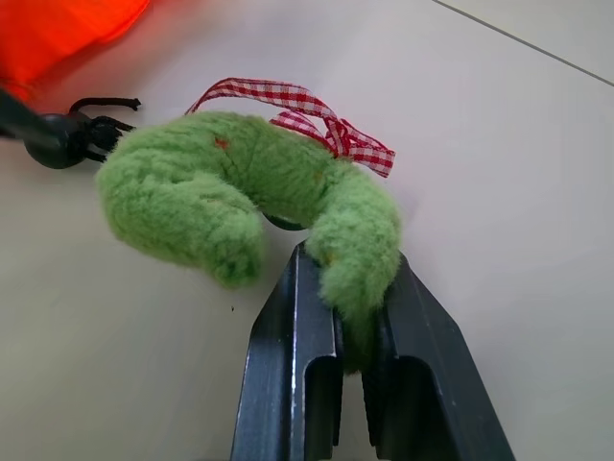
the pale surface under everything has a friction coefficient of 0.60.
Query: Is the red-and-white checked ribbon at pixel (x=338, y=135) in front of the spot at pixel (x=241, y=206), as seen from the camera?
Result: no
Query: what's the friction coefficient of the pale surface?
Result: the pale surface's friction coefficient is 0.60.
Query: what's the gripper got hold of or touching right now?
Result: it's touching a fuzzy green curved thing at the tips of its jaws.
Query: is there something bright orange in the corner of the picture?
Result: yes, there's something bright orange in the top left corner.
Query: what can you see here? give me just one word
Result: ribbon
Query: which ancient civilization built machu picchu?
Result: the inca
